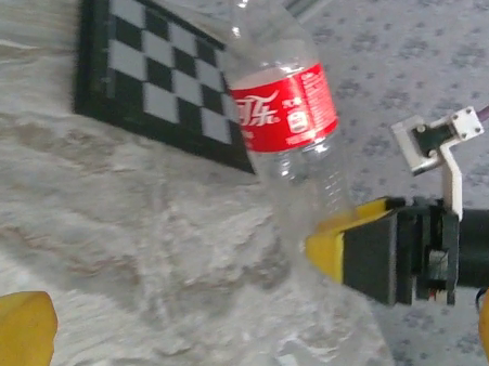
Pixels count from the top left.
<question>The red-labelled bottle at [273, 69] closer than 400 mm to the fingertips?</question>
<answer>Yes</answer>
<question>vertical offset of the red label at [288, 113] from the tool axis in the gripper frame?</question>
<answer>22 mm down</answer>
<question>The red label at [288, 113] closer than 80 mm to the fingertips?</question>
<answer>No</answer>
